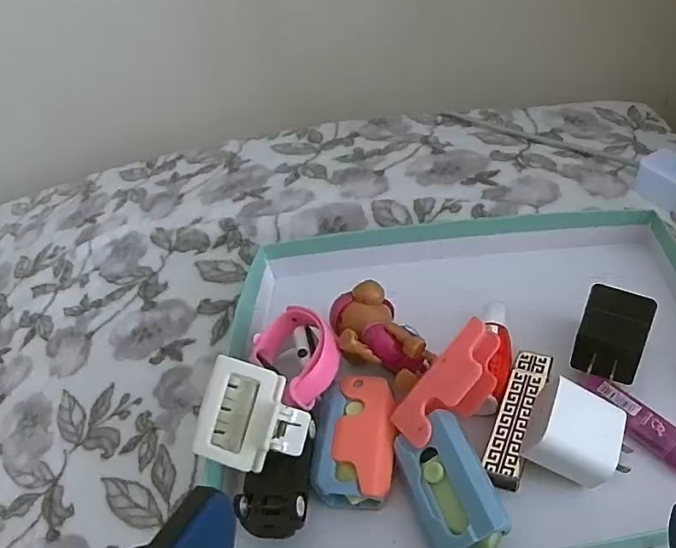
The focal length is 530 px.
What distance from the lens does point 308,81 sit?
23.46 inches

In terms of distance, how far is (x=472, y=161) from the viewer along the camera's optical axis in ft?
1.541

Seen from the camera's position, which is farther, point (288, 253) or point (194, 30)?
point (194, 30)

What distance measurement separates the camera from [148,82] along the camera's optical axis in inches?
23.83

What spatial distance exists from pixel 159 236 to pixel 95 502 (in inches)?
9.97

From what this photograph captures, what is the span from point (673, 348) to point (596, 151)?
0.794 feet

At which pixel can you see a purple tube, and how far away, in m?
(653, 424), 0.228 m

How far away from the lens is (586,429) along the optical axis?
216mm

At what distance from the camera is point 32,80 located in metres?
0.605

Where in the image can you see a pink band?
[301, 356]

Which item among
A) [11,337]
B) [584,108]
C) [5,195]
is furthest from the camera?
[5,195]

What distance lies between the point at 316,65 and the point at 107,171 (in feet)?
0.987

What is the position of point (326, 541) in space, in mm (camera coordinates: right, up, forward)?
(-10, -132, 239)

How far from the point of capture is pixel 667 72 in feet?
1.715

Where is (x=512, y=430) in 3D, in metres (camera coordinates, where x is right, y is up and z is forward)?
(0.086, -0.078, 0.243)

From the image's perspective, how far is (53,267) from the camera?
1.619ft

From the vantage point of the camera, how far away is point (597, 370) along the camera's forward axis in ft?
0.840

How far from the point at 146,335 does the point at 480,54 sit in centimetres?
45.7

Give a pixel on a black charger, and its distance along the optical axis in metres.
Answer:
(611, 330), 0.253 metres

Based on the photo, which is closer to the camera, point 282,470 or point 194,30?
point 282,470

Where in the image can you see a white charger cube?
(577, 432)

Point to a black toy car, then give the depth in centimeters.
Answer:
[275, 504], 23.7 centimeters
